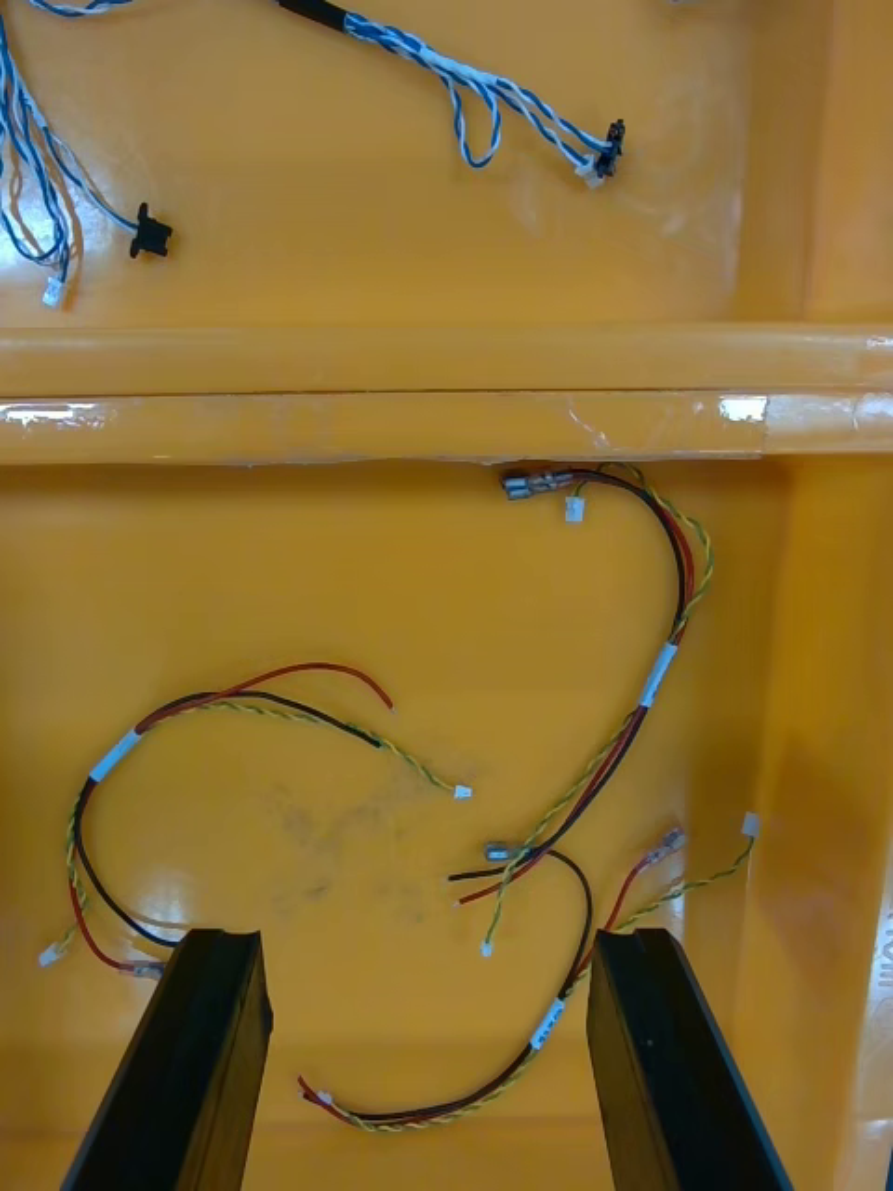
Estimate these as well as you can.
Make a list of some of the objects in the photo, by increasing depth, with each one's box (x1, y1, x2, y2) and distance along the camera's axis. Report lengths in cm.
- yellow plastic bin: [0, 0, 893, 1191]; 17.2 cm
- blue white wire harness: [277, 0, 625, 188]; 21.1 cm

